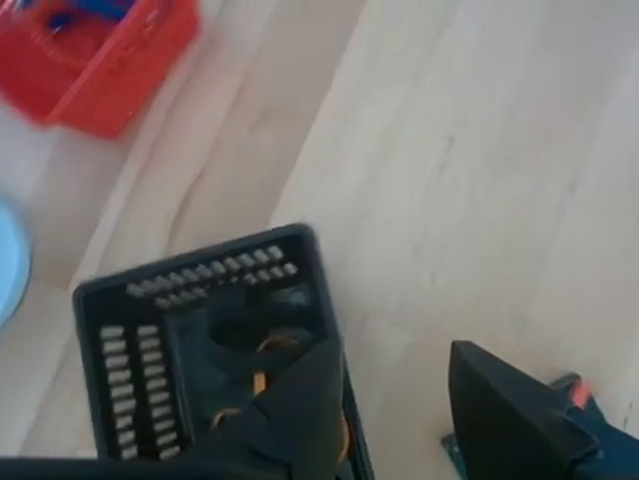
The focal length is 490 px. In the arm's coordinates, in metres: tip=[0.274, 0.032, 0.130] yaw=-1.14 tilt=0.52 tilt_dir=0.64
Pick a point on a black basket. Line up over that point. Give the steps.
Black basket: at (129, 303)
Going straight down, the gripper lands at: (403, 361)
Error right in the picture ≈ -0.128 m
Error up in the picture ≈ 0.027 m
Picture right, in the arm's axes = (cos(yaw), sin(yaw)) = (cos(-1.14), sin(-1.14)) = (0.418, -0.909)
Picture up, in the arm's axes = (-sin(yaw), cos(yaw)) = (0.909, 0.418)
Move = error right * picture right + error up * picture up = -0.128 * (0.418, -0.909) + 0.027 * (0.909, 0.418) = (-0.029, 0.128) m
New position = tip + move = (0.274, 0.032) + (-0.029, 0.128) = (0.245, 0.160) m
Distance to move = sqrt((-0.029)^2 + 0.128^2) = 0.131 m
Lined up already (within 0.02 m)? 0.131 >= 0.02, so no
